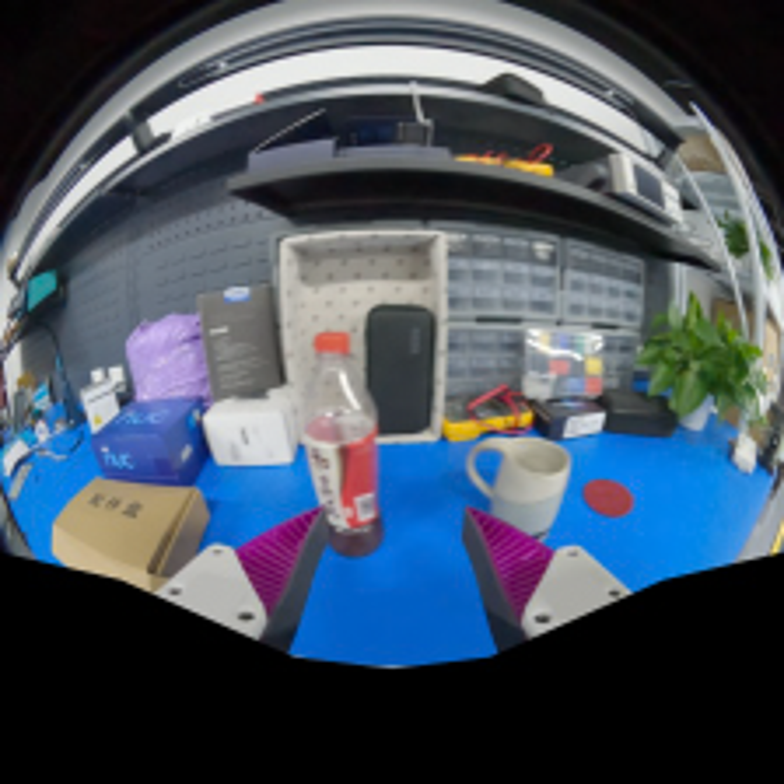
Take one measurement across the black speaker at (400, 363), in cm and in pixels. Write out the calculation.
Physical size ~ 20.8 cm
Edge pixels: (400, 306), (400, 432)
Apparent size = 432 - 306 = 126 px
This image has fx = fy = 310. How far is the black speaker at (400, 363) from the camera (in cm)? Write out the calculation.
Depth = focal length * physical size / apparent size = 310 * 20.8 / 126 = 51.2 cm
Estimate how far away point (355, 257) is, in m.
0.477
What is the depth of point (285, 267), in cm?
40.8
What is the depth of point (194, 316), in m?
0.479
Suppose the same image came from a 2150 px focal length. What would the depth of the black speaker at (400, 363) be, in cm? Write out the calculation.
Depth = focal length * physical size / apparent size = 2150 * 20.8 / 126 = 354.9 cm
